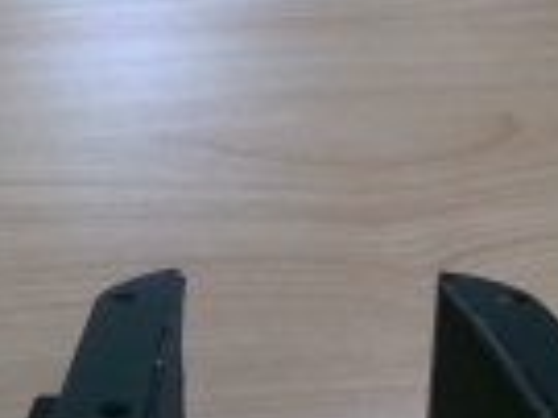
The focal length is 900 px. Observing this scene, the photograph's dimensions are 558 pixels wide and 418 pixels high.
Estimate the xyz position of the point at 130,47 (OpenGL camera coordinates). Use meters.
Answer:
(-0.040, 0.043, -0.242)

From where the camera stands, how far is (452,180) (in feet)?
0.760

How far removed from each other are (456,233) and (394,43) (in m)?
0.074

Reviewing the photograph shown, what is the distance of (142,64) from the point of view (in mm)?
238

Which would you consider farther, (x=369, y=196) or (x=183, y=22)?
(x=183, y=22)

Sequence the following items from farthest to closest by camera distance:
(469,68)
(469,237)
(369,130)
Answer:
(469,68) → (369,130) → (469,237)

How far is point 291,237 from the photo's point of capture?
0.675 ft

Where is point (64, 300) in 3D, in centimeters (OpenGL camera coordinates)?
(-4.4, -1.9, -18.1)

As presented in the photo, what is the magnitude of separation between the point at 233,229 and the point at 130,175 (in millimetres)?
28

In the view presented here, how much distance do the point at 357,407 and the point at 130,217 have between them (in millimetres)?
66

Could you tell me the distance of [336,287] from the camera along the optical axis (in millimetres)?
199

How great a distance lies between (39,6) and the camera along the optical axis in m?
0.246

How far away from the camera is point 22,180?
0.201 meters

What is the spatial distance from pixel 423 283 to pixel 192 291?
0.054 metres

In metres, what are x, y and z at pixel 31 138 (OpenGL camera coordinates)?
(-0.059, 0.016, -0.211)

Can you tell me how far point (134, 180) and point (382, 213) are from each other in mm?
60

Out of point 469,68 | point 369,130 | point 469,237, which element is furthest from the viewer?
point 469,68

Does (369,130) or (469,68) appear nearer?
(369,130)

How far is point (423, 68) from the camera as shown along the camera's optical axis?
26.2cm

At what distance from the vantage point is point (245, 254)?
0.654 feet

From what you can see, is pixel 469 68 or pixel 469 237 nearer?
pixel 469 237

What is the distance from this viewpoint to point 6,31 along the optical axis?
0.236m
